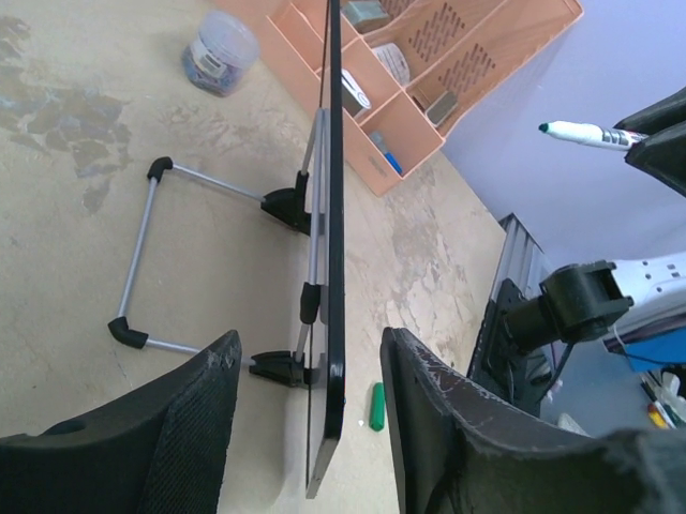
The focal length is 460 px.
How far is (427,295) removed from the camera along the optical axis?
55.3 centimetres

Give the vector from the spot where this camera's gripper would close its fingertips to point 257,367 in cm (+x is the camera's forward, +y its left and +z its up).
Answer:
(19.8, 5.7, -5.7)

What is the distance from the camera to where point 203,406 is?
0.10 metres

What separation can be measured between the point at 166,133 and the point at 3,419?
0.25m

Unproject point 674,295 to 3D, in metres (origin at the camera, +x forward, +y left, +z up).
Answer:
(0.524, -0.383, -0.044)

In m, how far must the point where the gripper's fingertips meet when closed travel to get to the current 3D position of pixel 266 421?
0.22

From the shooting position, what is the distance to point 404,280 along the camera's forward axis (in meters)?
0.54

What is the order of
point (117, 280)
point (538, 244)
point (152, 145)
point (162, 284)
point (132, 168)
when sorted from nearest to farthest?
1. point (117, 280)
2. point (162, 284)
3. point (132, 168)
4. point (152, 145)
5. point (538, 244)

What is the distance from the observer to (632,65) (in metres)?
0.67

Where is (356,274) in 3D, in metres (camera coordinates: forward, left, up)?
(0.484, -0.014, -0.019)

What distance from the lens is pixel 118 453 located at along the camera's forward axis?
0.07m

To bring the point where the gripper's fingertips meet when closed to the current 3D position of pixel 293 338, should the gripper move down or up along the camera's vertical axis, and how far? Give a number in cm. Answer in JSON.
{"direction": "down", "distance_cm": 4.3}

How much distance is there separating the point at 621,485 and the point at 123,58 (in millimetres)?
472

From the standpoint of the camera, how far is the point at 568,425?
0.58m

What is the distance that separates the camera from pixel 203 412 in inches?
4.15

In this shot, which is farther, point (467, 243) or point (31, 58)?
point (467, 243)

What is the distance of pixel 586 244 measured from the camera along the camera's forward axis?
0.83 metres

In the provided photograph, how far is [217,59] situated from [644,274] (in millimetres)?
522

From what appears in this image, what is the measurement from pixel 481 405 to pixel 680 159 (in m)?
0.24

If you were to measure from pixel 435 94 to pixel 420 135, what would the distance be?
0.24 meters

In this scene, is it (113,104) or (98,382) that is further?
(113,104)

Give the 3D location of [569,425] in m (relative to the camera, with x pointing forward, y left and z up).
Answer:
(0.586, -0.292, -0.217)

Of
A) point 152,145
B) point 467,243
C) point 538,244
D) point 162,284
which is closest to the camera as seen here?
point 162,284

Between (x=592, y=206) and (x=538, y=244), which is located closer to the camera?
(x=592, y=206)

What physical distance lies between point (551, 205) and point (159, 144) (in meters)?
0.68

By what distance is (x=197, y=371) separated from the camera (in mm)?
105

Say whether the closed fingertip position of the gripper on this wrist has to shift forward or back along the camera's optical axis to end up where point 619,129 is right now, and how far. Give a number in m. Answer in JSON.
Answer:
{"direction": "forward", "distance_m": 0.093}
